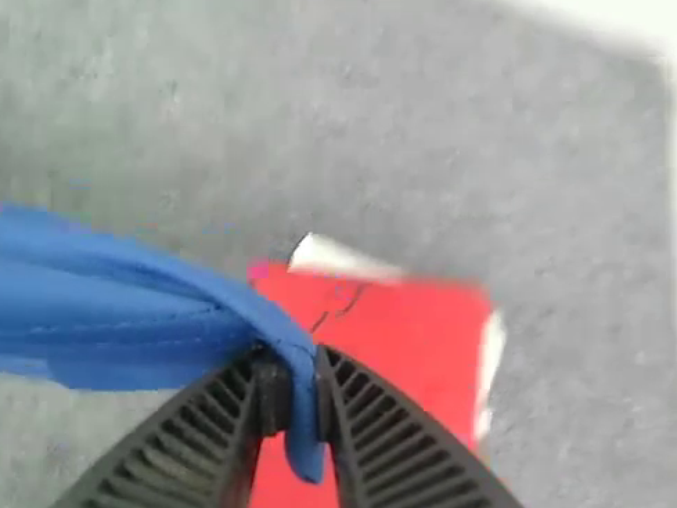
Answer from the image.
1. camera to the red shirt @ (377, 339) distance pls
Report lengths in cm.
36.1 cm.
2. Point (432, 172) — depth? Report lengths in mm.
444 mm.
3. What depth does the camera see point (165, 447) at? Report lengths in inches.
3.8 in.
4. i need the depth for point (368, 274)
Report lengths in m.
0.394 m.
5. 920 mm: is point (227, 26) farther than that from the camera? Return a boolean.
False
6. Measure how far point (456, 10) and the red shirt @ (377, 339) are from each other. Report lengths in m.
0.284 m.
